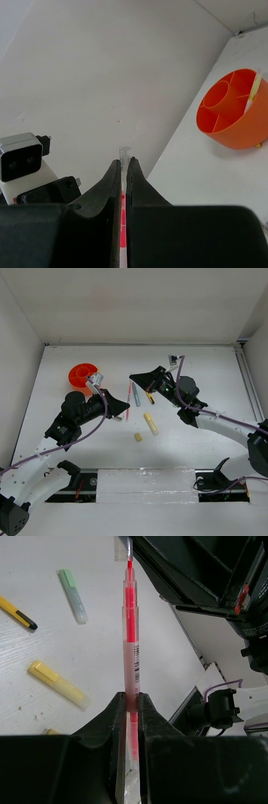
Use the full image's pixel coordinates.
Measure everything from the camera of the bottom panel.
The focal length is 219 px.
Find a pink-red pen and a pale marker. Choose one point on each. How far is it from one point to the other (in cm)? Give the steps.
Pink-red pen: pixel (131, 637), depth ≈ 11.9 cm
Pale marker: pixel (72, 587), depth ≈ 45.4 cm
Difference across the image ≈ 21.2 cm
Depth difference = 45.4 − 11.9 = 33.5 cm
Straight-line distance = √(difference across the image² + depth difference²) = √(21.2² + 33.5²) = 39.6 cm
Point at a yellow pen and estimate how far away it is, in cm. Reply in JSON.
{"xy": [6, 604], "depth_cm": 34.7}
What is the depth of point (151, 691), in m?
0.539
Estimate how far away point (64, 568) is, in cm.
46.7
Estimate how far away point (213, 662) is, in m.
0.829
